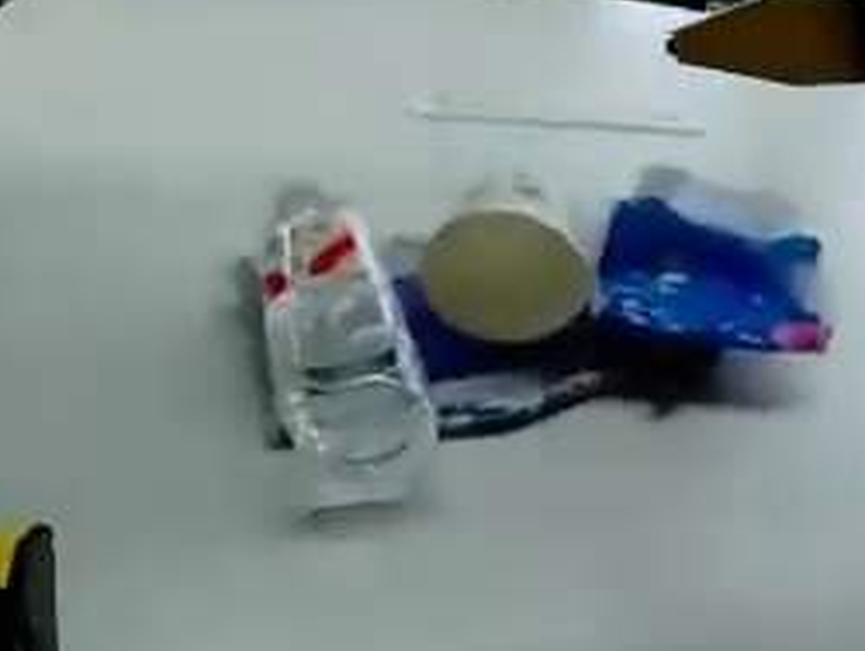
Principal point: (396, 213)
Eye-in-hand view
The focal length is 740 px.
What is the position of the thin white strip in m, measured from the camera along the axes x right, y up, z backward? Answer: (0.076, 0.102, -0.647)
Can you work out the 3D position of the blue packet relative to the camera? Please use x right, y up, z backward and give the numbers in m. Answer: (0.140, -0.027, -0.365)
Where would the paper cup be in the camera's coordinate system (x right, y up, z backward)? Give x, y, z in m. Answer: (0.027, -0.020, -0.323)
